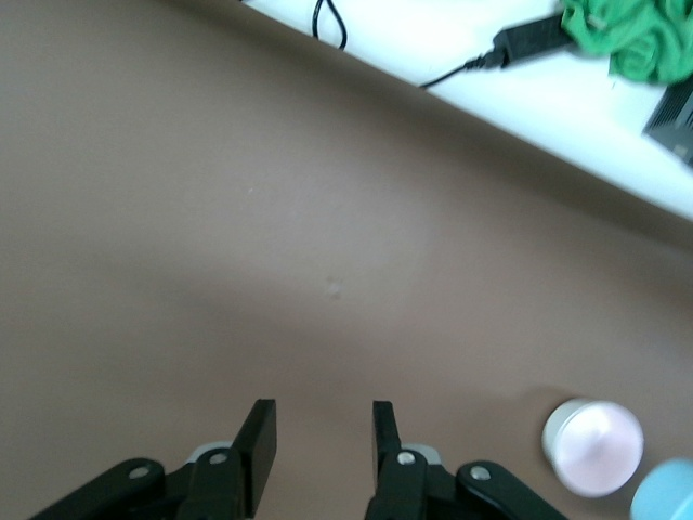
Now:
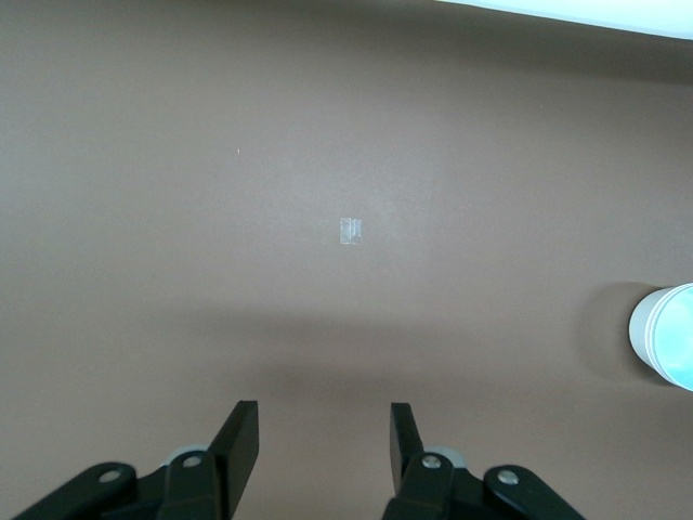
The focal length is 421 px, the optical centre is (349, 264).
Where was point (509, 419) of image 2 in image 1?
hidden
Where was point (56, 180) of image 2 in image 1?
[70, 173]
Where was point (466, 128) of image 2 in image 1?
[454, 223]
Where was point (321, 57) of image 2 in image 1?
[346, 128]
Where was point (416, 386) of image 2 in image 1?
[356, 435]
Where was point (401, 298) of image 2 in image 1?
[362, 356]
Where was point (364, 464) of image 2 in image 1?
[293, 495]
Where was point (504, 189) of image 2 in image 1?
[473, 283]
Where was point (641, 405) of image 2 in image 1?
[538, 490]
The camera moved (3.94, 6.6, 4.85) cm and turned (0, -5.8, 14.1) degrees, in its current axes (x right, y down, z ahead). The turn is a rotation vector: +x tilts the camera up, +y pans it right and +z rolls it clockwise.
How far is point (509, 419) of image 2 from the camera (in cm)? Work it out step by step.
Same point in image 1: hidden, so can't triangulate
Estimated depth ≈ 50.1 cm
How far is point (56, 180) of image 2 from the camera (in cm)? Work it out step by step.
Same point in image 1: (70, 173)
Lens distortion: small
Without the rotation = (70, 173) rotated by (0, 5.8, -14.1) degrees = (115, 240)
Parallax in y = 240 − 180 = 60 px
Pixels from centre = 240 − 264 = -24 px
Depth = (focal length × move down − pixels from centre × move ahead) / parallax = (421 × 6.6 − (-24) × 4.85) / 60 = (2778.6 − (-116.4)) / 60 = 2895 / 60 = 48.2 cm
